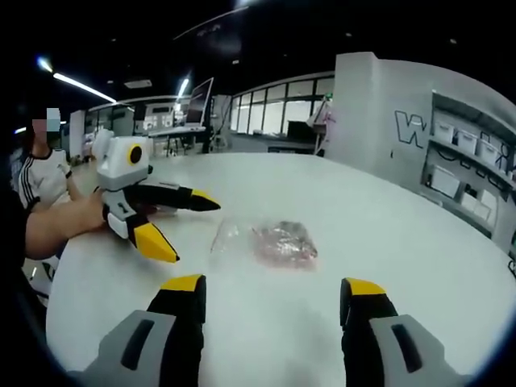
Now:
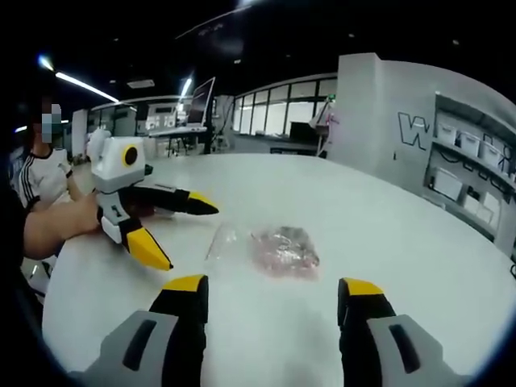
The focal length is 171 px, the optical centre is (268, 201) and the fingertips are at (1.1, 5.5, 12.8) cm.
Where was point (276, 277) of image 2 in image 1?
[277, 268]
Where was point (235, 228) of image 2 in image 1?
[236, 223]
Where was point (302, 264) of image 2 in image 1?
[301, 256]
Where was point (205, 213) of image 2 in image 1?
[208, 209]
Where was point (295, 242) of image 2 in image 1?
[294, 235]
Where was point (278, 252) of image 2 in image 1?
[278, 245]
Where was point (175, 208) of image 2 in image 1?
[178, 205]
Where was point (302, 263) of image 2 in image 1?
[301, 255]
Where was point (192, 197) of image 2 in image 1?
[195, 194]
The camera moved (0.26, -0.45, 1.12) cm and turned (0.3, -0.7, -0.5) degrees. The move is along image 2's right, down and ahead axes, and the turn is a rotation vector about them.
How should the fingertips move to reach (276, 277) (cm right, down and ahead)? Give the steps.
Match in image 1: (277, 268)
Lens distortion: small
With the camera's turn undone = (277, 268) rotated by (-0.3, 0.7, 0.5) degrees = (279, 269)
Disparity in y = 269 - 277 = -8 px, too small to triangulate
Depth: about 17.0 cm
Right of the camera: about 0.9 cm
Down from the camera: about 8.2 cm
From the fingertips = (right, down, depth) - fingertips = (0.9, 8.2, 17.0) - (1.1, 5.5, 12.8) = (-0.2, 2.7, 4.2) cm
Would the fingertips close on that exact spot? no
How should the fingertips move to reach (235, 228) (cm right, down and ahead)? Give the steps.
Match in image 1: (236, 223)
Lens distortion: small
With the camera's turn undone = (236, 223) rotated by (-0.3, 0.7, 0.5) degrees = (238, 224)
Disparity in y = 224 - 228 = -4 px, too small to triangulate
Depth: about 24.8 cm
Right of the camera: about -5.0 cm
Down from the camera: about 4.1 cm
From the fingertips = (right, down, depth) - fingertips = (-5.0, 4.1, 24.8) - (1.1, 5.5, 12.8) = (-6.1, -1.4, 12.0) cm
Would the fingertips close on that exact spot? no
